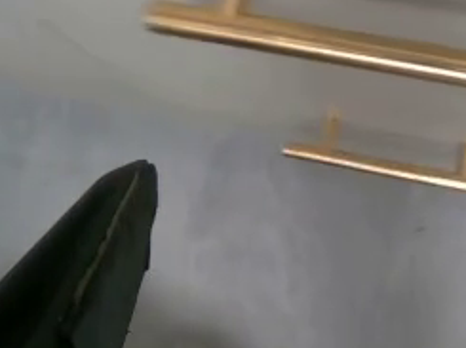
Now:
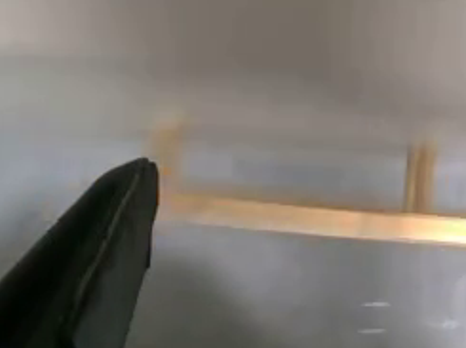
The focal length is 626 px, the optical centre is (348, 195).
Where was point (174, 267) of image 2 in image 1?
[201, 334]
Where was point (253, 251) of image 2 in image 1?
[288, 329]
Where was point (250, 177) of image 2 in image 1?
[294, 250]
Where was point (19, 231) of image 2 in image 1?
hidden
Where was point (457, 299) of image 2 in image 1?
out of view
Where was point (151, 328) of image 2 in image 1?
out of view
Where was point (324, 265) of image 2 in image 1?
out of view
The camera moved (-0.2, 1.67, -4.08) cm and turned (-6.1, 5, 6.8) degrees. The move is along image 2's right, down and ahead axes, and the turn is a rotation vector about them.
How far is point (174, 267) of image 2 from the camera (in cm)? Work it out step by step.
Match in image 1: (201, 334)
Lens distortion: small
Corrected for the turn = (201, 334) rotated by (6.1, -5, -6.8) degrees = (159, 288)
Disparity in y = 288 - 267 = 21 px
Pixels from centre = 288 - 195 = 93 px
Depth = (focal length * move down - pixels from centre * move ahead) / disparity = (626 * 1.67 - 93 * (-4.08)) / 21 = (1045.42 - (-379.44)) / 21 = 1424.86 / 21 = 67.9 cm
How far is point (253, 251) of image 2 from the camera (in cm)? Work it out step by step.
Match in image 1: (288, 329)
Lens distortion: small
Corrected for the turn = (288, 329) rotated by (6.1, -5, -6.8) degrees = (246, 271)
Disparity in y = 271 - 251 = 20 px
Pixels from centre = 271 - 195 = 76 px
Depth = (focal length * move down - pixels from centre * move ahead) / disparity = (626 * 1.67 - 76 * (-4.08)) / 20 = (1045.42 - (-310.08)) / 20 = 1355.5 / 20 = 67.8 cm
